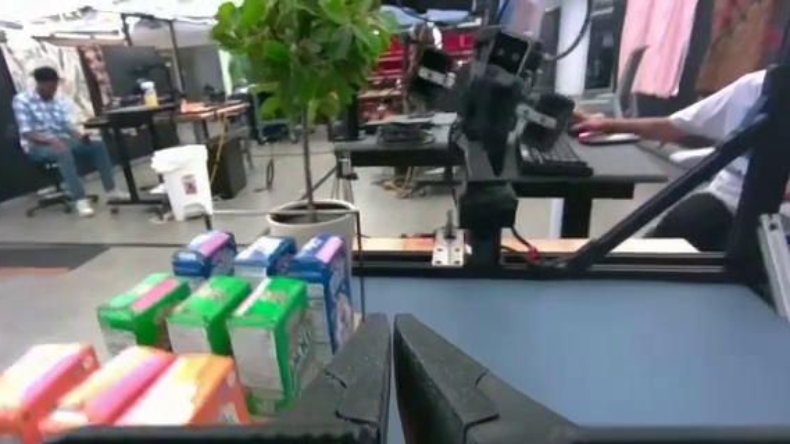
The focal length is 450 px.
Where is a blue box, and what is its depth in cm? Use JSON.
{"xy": [320, 264], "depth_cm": 42.5}
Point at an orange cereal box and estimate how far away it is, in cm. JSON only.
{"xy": [196, 394], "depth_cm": 25.9}
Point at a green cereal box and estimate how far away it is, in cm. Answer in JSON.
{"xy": [199, 317], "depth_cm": 34.5}
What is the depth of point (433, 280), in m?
0.727
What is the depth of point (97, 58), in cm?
370.6
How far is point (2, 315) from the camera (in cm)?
249.0
